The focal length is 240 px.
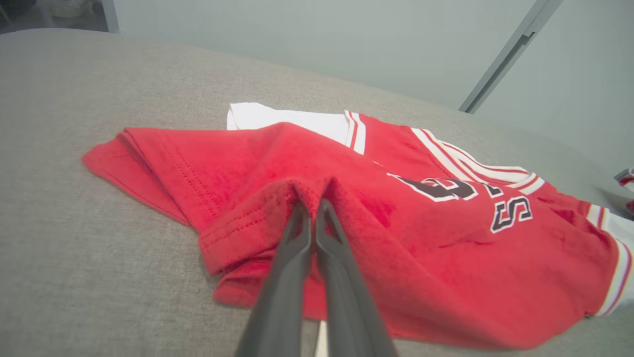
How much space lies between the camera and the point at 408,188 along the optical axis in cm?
14.7

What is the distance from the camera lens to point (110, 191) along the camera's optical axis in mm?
148

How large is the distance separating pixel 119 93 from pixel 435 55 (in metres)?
0.723

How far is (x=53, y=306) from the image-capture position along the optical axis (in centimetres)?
10.7

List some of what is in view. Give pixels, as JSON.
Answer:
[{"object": "garment", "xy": [396, 233]}]

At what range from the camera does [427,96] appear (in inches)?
29.06

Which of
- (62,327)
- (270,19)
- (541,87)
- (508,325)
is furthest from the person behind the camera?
(541,87)

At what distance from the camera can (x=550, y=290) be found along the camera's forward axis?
0.171 m

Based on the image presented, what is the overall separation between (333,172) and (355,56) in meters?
0.612

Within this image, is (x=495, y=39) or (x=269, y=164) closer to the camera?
(x=269, y=164)

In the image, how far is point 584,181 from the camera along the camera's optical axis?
358mm

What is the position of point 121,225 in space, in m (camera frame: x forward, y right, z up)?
(0.136, -0.112, -0.020)

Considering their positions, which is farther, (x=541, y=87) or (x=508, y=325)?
(x=541, y=87)

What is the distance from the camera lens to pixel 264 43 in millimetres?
611

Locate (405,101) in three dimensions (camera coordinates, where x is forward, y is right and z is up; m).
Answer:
(0.375, 0.137, 0.139)

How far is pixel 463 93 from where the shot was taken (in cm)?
74.0

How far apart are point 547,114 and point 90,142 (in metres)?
1.174

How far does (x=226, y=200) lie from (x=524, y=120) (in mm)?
1055
